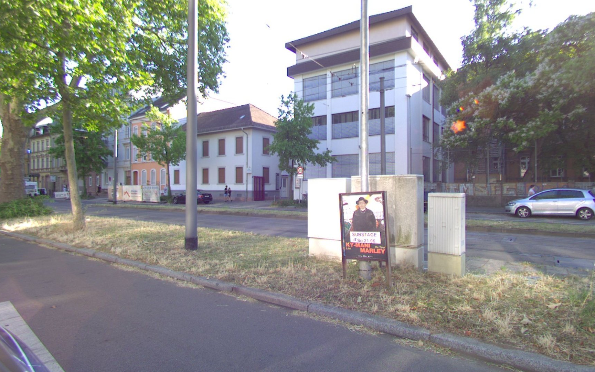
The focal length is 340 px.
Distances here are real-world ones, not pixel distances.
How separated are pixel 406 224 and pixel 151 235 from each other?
6.36 metres

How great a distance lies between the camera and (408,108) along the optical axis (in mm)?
27873

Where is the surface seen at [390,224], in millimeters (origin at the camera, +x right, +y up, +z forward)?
(1168, -470, 4319)

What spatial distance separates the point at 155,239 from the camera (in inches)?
332

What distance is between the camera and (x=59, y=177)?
65.4 metres

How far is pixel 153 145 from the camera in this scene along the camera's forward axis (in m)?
38.3

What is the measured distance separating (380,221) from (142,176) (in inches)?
1990

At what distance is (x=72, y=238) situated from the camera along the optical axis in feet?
29.2

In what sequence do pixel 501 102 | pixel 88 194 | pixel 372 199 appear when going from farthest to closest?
1. pixel 88 194
2. pixel 501 102
3. pixel 372 199

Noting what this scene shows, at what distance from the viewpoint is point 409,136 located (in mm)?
27718

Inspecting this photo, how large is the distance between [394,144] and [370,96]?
24.3 meters

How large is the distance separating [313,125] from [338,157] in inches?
162

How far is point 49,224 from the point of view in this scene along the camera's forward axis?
12.0m

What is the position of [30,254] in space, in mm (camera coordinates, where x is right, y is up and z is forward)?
(-6038, -1497, 7708)

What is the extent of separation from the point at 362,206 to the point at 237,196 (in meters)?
34.4

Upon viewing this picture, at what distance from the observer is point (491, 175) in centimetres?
3569

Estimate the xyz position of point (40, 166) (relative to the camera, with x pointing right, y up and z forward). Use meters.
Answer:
(-53.83, 4.06, 71.02)

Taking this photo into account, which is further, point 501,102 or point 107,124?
point 501,102

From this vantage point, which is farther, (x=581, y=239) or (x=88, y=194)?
(x=88, y=194)

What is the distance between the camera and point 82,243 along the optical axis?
824 cm

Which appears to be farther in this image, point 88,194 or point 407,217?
point 88,194

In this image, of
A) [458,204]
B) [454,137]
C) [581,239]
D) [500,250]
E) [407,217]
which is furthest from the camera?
[454,137]

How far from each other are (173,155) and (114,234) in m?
32.8
